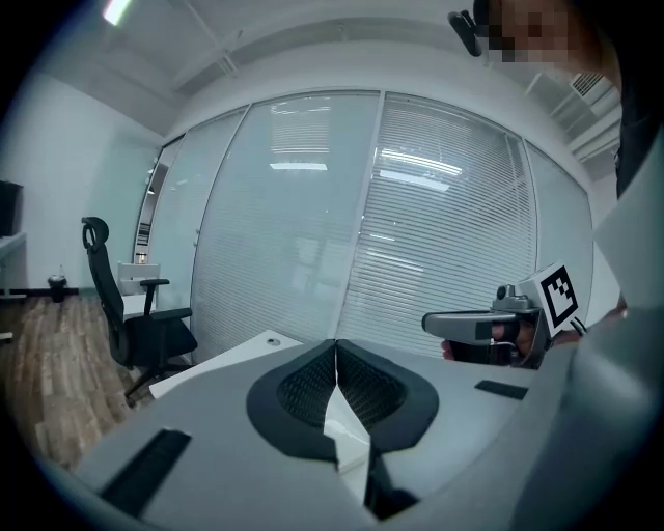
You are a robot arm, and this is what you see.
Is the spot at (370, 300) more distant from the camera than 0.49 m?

Yep.

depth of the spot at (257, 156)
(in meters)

0.857

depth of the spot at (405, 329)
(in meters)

0.659

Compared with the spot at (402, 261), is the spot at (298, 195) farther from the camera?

Yep.

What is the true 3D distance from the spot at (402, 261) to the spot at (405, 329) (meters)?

0.315

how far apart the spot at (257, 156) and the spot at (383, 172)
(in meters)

0.806

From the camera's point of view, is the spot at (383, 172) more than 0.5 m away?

Yep.

